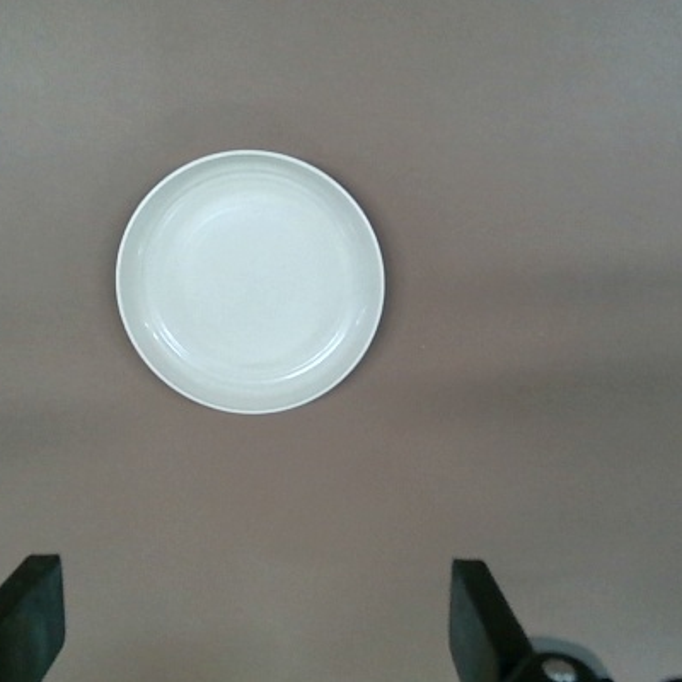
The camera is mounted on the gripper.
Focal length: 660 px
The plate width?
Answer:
197 millimetres
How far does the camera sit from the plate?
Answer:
504 millimetres
